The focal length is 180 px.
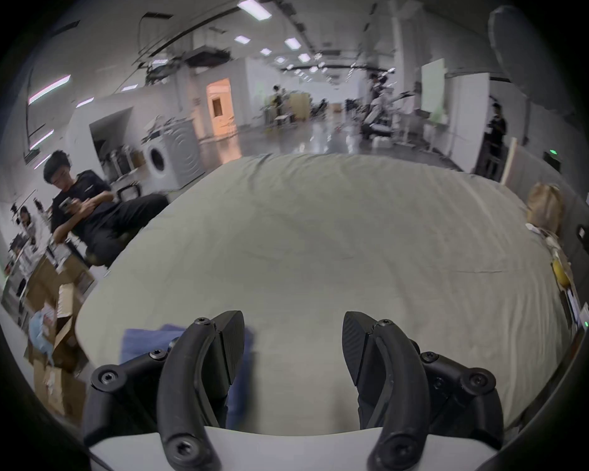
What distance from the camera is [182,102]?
4.513m

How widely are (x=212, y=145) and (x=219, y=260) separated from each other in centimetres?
545.7

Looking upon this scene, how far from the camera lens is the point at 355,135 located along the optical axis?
381.2 cm

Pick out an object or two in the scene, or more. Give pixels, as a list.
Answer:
- blue garment (136, 347)

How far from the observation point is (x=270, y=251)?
0.389 metres

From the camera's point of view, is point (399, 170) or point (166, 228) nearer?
point (166, 228)

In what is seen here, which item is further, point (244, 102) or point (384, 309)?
point (244, 102)

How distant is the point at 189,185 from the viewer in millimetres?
2012

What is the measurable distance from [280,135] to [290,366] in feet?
16.406

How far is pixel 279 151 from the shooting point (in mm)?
3057

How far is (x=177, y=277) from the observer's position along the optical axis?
13.58 inches

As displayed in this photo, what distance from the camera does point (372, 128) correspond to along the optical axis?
3.038 metres

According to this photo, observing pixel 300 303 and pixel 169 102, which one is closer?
pixel 300 303

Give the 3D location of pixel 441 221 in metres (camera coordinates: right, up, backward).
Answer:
(0.444, 0.042, -0.418)

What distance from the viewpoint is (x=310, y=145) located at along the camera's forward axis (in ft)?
10.590

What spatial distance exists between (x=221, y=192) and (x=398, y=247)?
0.624 metres

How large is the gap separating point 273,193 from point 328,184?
0.201 m

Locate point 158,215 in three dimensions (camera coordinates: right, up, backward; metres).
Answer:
(-0.545, 0.081, -0.580)
